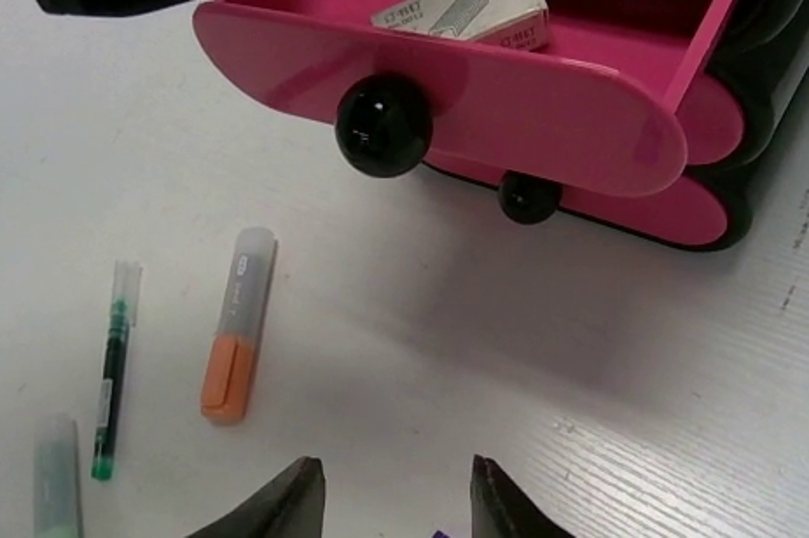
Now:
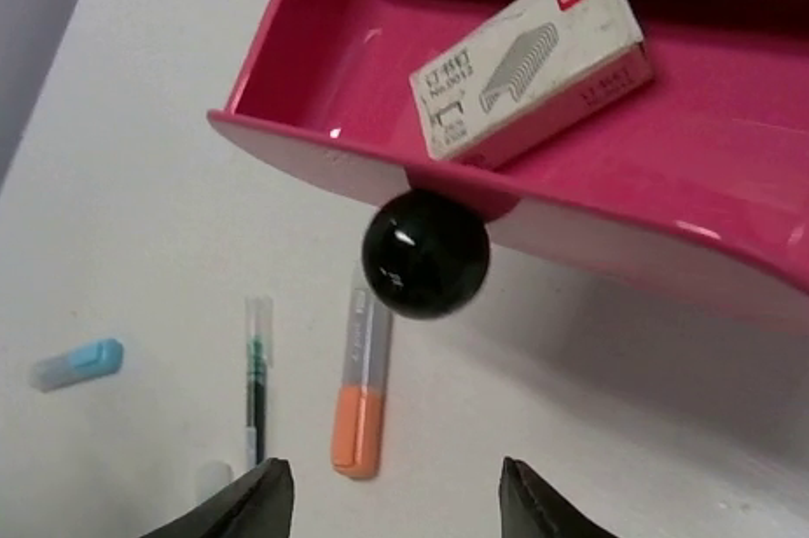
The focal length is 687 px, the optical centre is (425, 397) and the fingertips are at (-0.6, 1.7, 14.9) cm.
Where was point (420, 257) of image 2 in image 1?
[383, 123]
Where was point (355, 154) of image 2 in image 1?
[344, 35]
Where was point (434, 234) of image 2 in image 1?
[397, 103]
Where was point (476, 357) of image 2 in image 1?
[350, 316]
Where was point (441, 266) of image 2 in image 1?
[392, 140]
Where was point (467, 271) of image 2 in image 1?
[414, 143]
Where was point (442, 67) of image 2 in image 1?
[399, 11]
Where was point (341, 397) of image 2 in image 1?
[215, 347]
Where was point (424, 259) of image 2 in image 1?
[384, 128]
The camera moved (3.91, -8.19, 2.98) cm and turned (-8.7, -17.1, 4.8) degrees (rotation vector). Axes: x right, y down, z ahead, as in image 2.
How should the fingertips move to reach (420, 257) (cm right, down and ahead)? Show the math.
In image 1: (383, 123)
Lens distortion: small
With the camera's turn undone = (383, 123) rotated by (8.7, 17.1, -4.8) degrees = (566, -19)
Parallax in y = -19 - 257 = -276 px
Pixels from centre = -19 - 397 = -416 px
Depth = (focal length · move down - pixels from centre · move ahead) / parallax = (687 · (-8.19) - (-416) · 2.98) / (-276) = (-5626.53 - (-1239.68)) / (-276) = -4386.85 / (-276) = 15.9 cm
Right of the camera = (x - centre x) · depth / focal length = (420 - 425) · 15.9 / 687 = -0.1 cm
Down from the camera = (y - centre y) · depth / focal length = (257 - 397) · 15.9 / 687 = -3.2 cm
From the fingertips = (right, down, depth) - fingertips = (-0.1, -3.2, 15.9) - (-0.6, 1.7, 14.9) = (0.5, -4.9, 1.0) cm
Is that point where the fingertips would close? no
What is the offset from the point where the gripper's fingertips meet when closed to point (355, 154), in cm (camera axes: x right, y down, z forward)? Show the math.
In image 1: (344, 35)
Lens distortion: small
With the camera's turn undone = (344, 35) rotated by (8.7, 17.1, -4.8) degrees = (515, -113)
Parallax in y = -113 - 154 = -267 px
Pixels from centre = -113 - 397 = -510 px
Depth = (focal length · move down - pixels from centre · move ahead) / parallax = (687 · (-8.19) - (-510) · 2.98) / (-267) = (-5626.53 - (-1519.8)) / (-267) = -4106.73 / (-267) = 15.4 cm
Right of the camera = (x - centre x) · depth / focal length = (355 - 425) · 15.4 / 687 = -1.6 cm
Down from the camera = (y - centre y) · depth / focal length = (154 - 397) · 15.4 / 687 = -5.4 cm
From the fingertips = (right, down, depth) - fingertips = (-1.6, -5.4, 15.4) - (-0.6, 1.7, 14.9) = (-1.0, -7.1, 0.5) cm
Is that point where the fingertips would close? no
